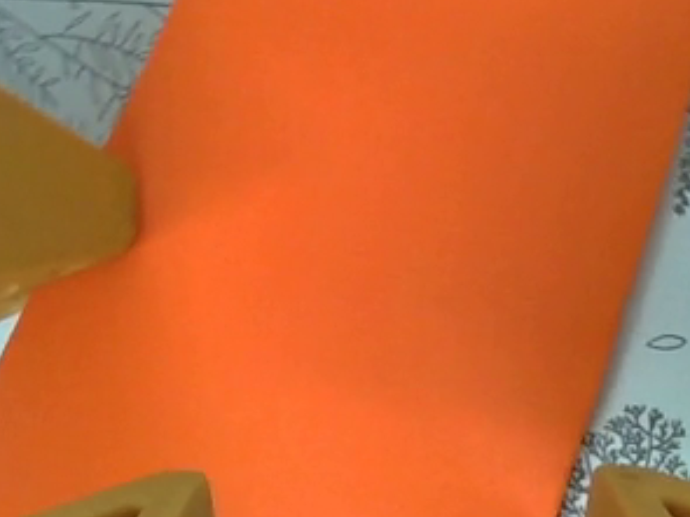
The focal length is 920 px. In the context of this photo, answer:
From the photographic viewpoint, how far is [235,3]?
0.177 m

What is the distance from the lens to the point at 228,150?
17.4 centimetres

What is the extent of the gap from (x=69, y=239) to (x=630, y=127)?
94 millimetres

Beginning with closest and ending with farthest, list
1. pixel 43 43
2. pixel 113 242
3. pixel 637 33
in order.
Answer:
1. pixel 637 33
2. pixel 113 242
3. pixel 43 43

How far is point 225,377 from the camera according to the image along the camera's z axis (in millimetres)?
171

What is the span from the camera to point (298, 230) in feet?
0.548

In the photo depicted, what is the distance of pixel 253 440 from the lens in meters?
0.169

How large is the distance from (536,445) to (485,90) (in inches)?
2.34

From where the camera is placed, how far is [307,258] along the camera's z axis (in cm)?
16.6

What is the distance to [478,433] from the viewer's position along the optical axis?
0.154 metres

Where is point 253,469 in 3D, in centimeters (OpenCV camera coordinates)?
(-1.6, 3.7, 16.9)

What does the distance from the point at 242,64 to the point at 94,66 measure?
0.174 ft

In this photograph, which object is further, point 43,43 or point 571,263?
point 43,43

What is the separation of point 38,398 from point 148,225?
0.042 meters

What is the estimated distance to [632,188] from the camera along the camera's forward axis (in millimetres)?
146

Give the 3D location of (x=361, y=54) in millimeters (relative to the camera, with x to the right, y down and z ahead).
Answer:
(3, -37, 165)

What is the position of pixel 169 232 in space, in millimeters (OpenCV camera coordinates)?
(-33, -5, 177)

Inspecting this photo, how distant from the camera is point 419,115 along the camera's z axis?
160mm

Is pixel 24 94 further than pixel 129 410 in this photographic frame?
Yes

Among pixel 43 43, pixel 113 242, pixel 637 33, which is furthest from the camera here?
pixel 43 43

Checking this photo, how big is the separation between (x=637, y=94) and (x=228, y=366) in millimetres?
86

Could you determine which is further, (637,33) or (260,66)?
(260,66)
